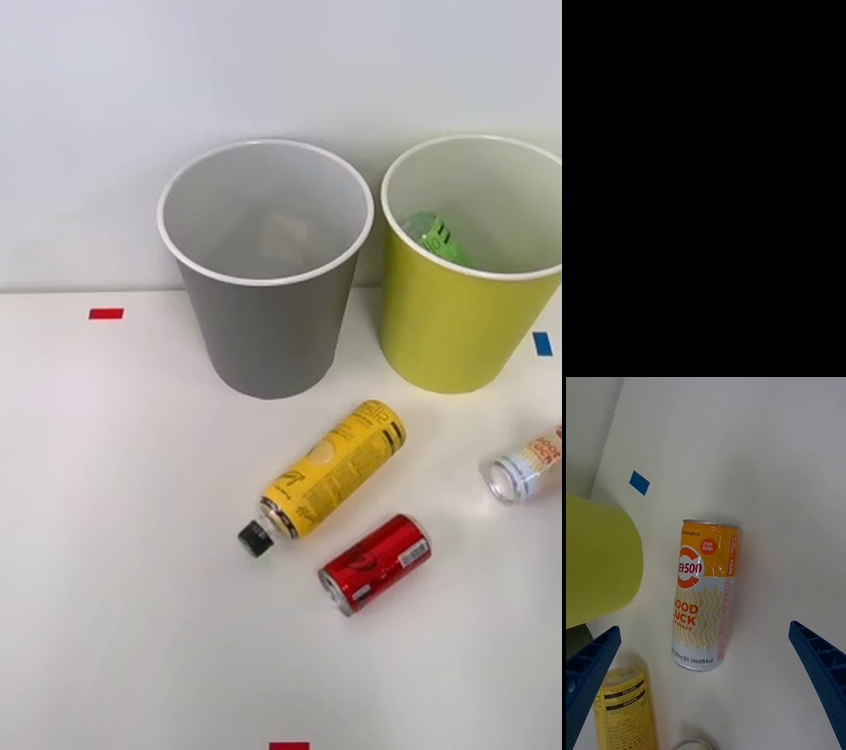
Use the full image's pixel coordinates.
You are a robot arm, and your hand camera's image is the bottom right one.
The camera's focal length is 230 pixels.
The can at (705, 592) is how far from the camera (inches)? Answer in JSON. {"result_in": 7.5}
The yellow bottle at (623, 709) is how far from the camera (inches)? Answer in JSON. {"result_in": 10.3}
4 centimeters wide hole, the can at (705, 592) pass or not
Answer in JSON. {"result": false}
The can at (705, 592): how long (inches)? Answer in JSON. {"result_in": 5.0}
